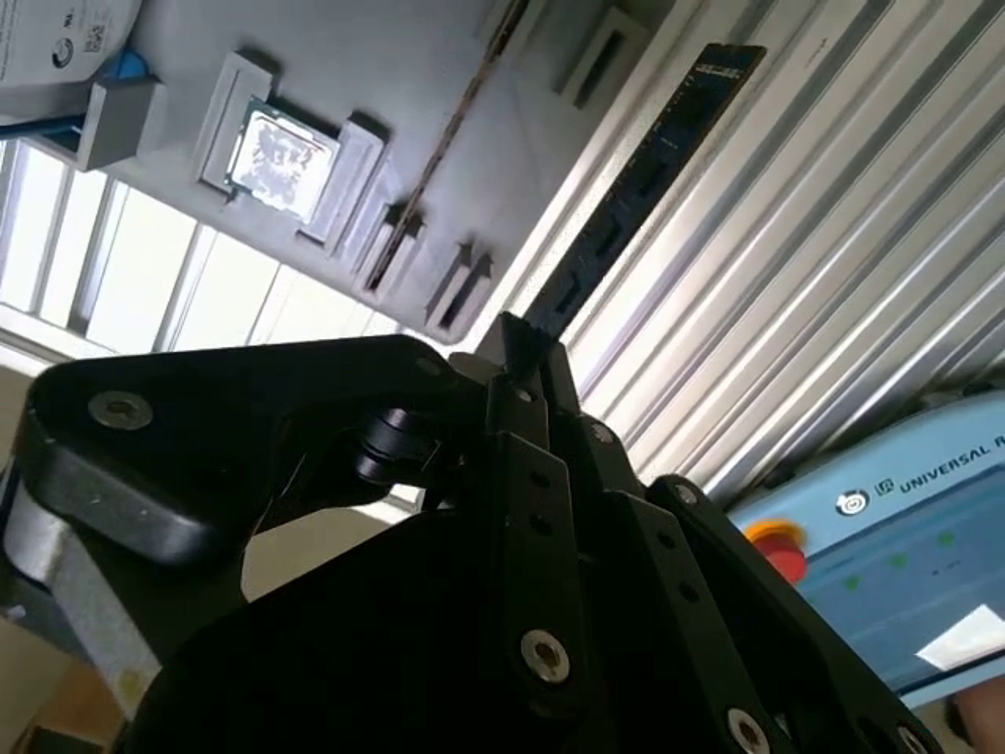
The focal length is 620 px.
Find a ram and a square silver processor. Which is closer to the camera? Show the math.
Ram: at (644, 175), depth ≈ 13.2 cm
Square silver processor: at (285, 150), depth ≈ 24.6 cm
Comparison: 13.2 < 24.6
Closer: ram
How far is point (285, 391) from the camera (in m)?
0.089
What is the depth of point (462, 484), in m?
0.102
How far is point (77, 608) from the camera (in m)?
0.068
